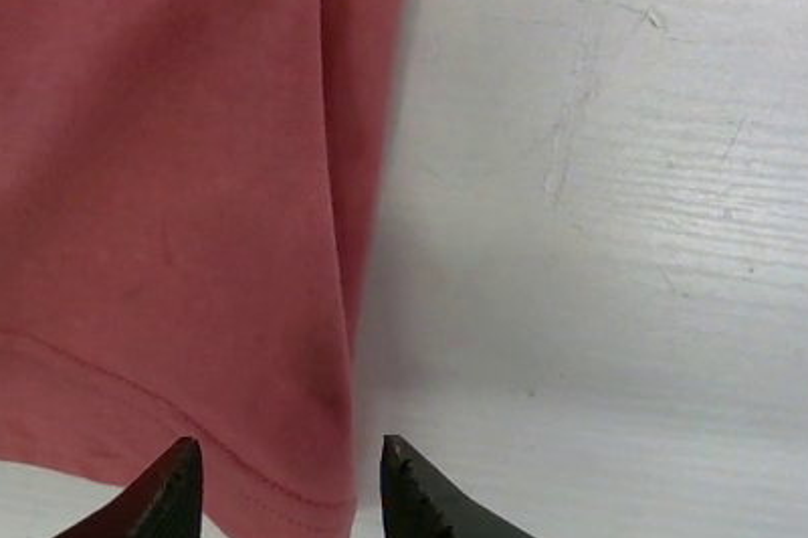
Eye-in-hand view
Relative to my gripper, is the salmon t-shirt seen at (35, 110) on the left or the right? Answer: Left.
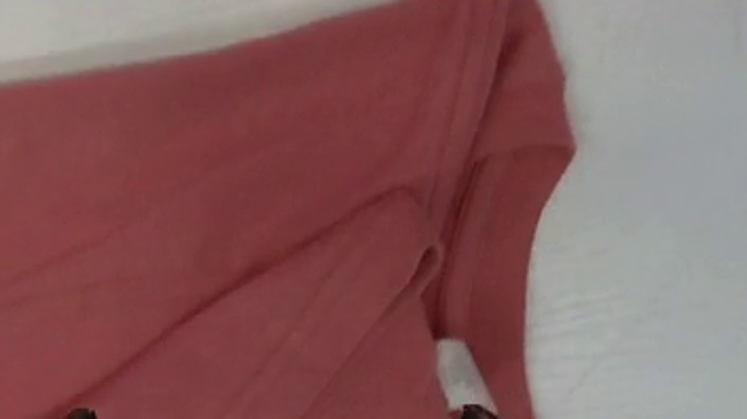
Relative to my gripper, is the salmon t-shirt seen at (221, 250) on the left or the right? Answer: Left.
